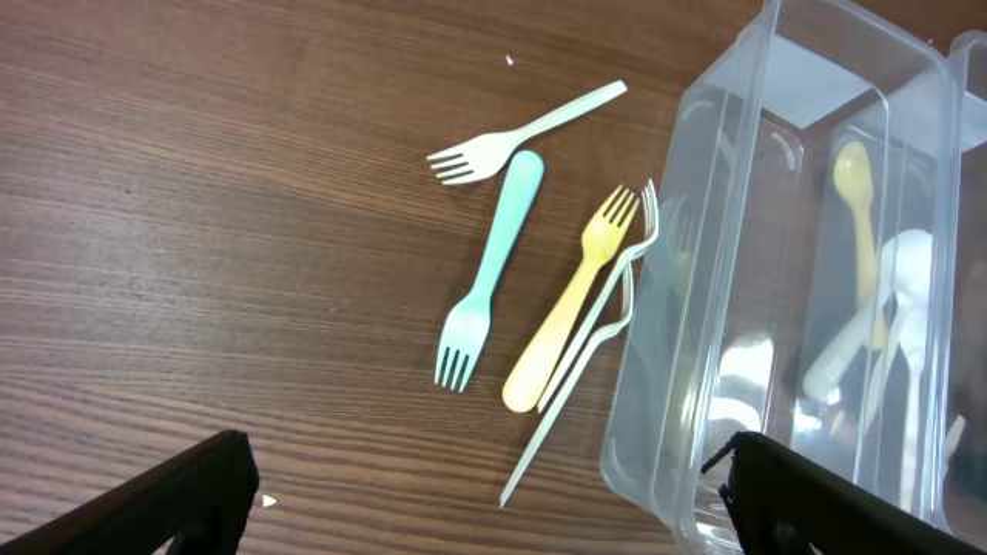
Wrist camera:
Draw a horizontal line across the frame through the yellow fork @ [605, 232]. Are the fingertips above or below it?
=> below
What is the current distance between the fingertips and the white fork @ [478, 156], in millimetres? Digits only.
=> 248
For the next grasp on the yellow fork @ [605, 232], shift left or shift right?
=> right
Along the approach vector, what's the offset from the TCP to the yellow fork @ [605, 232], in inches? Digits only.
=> 9.3
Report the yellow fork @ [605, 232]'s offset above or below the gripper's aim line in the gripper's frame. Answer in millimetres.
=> down: 44
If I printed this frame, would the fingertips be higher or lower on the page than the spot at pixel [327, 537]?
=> higher
